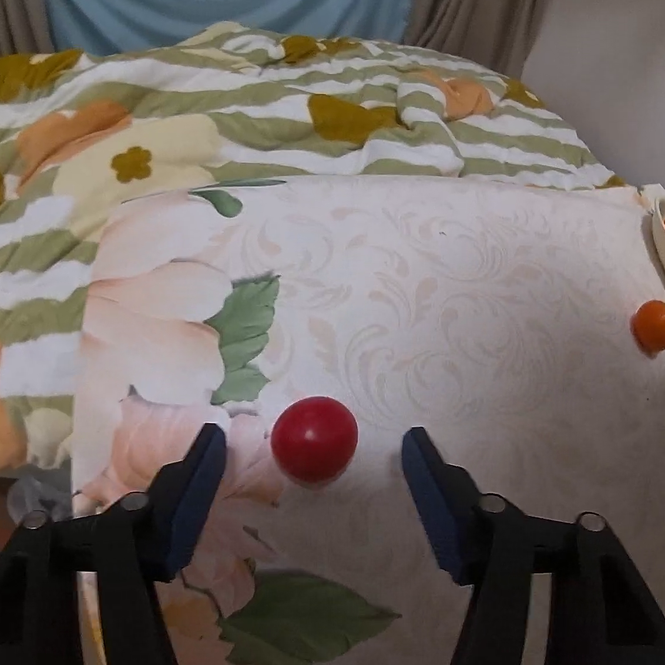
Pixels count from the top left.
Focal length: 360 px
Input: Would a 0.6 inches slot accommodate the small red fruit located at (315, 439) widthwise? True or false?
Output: false
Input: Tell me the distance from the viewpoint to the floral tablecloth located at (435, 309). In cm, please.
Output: ~18.0 centimetres
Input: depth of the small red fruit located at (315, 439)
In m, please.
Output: ~0.123 metres
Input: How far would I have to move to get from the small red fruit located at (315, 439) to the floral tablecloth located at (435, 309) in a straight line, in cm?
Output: ~9.8 centimetres
